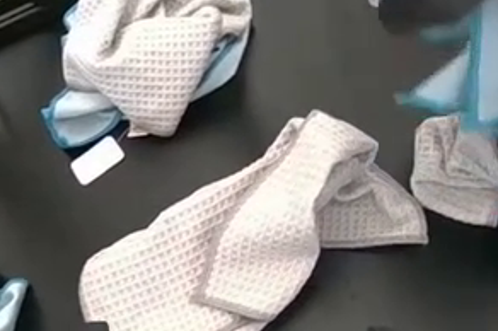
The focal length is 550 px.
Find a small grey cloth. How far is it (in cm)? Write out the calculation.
Position in the image: (200, 277)
Edge pixels: (196, 193), (277, 313)
Size in the image = √((277 - 196)² + (313 - 193)²) = 145 px
Real size ≈ 11.3 cm
Distance from the camera = focal length · real size / size in the image = 550 · 11.3 / 145 = 42.9 cm
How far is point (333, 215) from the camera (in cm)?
43.6
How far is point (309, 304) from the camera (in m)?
0.41
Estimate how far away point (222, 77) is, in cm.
53.4
